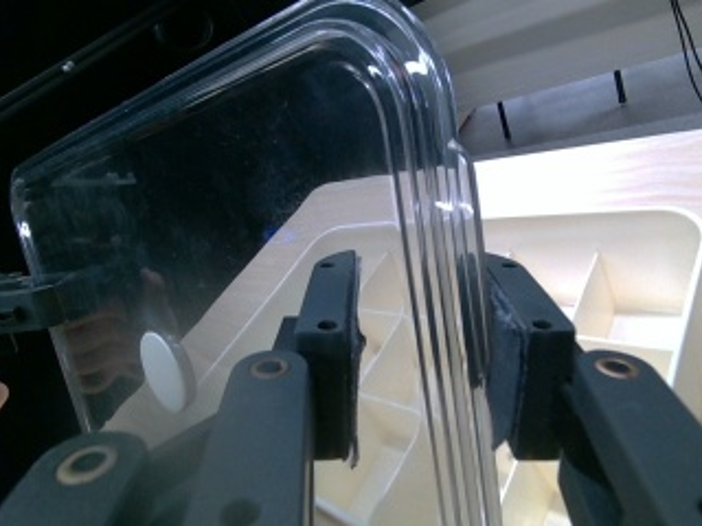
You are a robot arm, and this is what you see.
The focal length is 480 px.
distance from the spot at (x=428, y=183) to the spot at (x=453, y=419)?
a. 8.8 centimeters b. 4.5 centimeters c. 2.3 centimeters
b. 4.5 centimeters

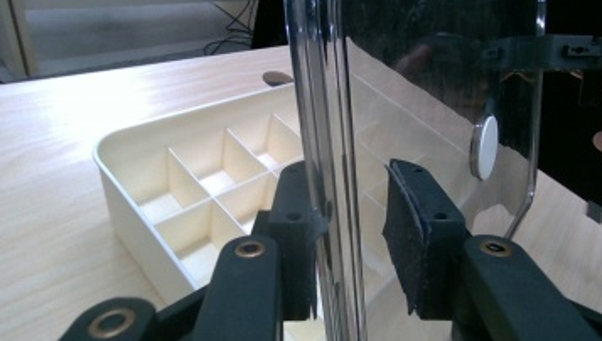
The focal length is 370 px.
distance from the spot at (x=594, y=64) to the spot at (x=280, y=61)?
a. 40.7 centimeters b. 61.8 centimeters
a. 40.7 centimeters

